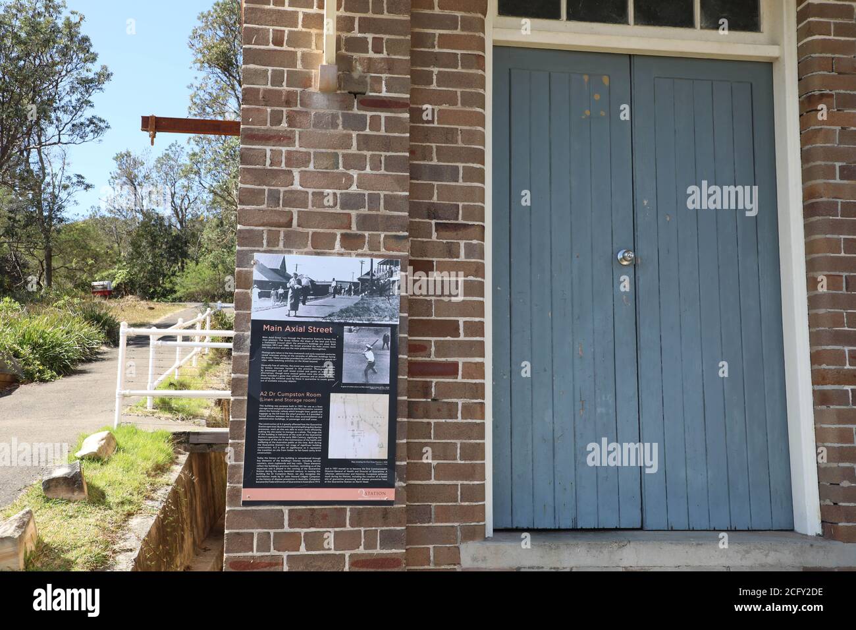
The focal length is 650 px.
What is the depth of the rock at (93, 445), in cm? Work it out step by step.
Opposite edges: (81, 445), (116, 445)
True size ≈ 30.1 cm
Apparent size = 116 - 81 = 35 px
Depth = focal length * true size / apparent size = 650 * 30.1 / 35 = 559.0 cm
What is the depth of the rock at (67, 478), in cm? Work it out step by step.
Opposite edges: (41, 483), (86, 483)
True size ≈ 32.3 cm
Apparent size = 86 - 41 = 45 px
Depth = focal length * true size / apparent size = 650 * 32.3 / 45 = 466.6 cm
